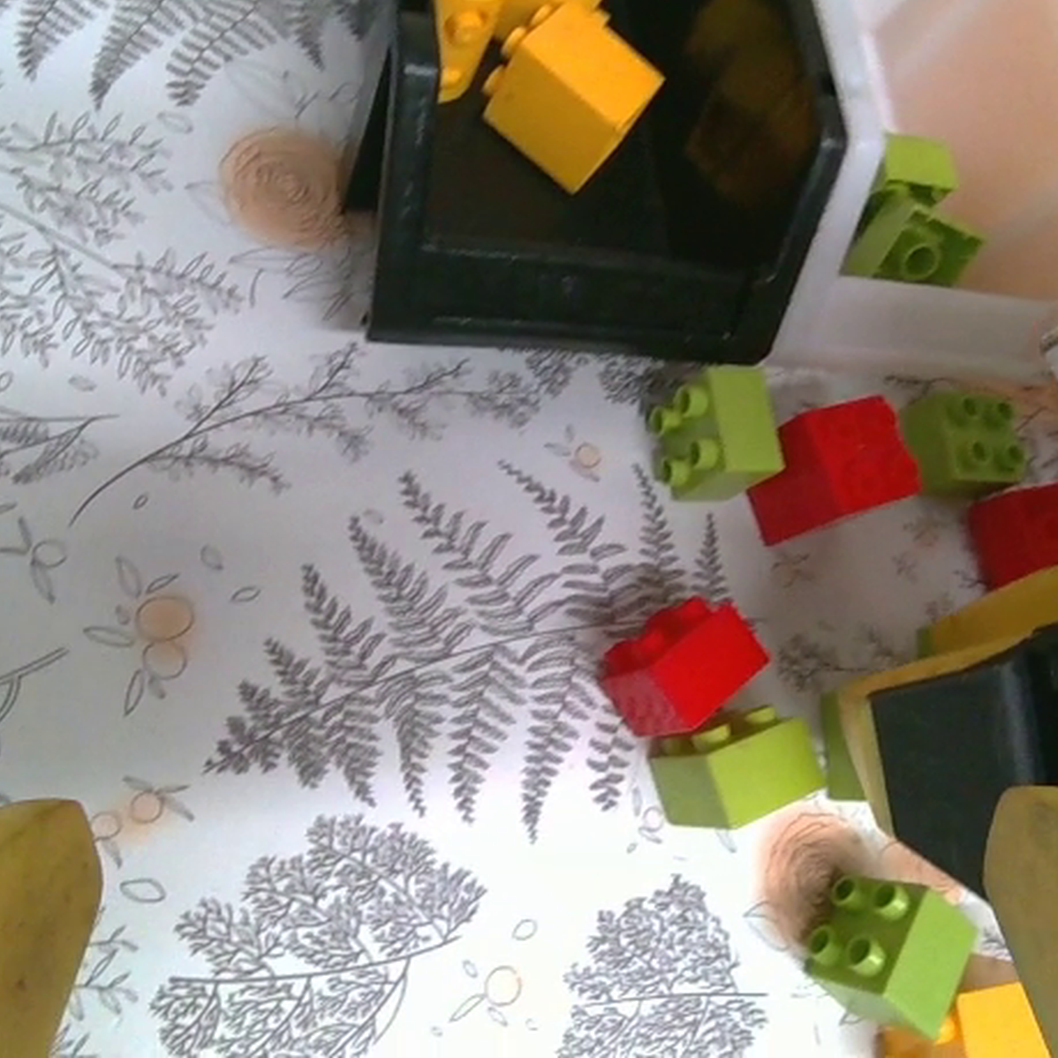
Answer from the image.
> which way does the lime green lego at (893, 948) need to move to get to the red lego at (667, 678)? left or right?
left
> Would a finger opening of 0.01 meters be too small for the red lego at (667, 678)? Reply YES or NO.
YES
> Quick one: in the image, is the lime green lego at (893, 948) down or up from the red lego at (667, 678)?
down
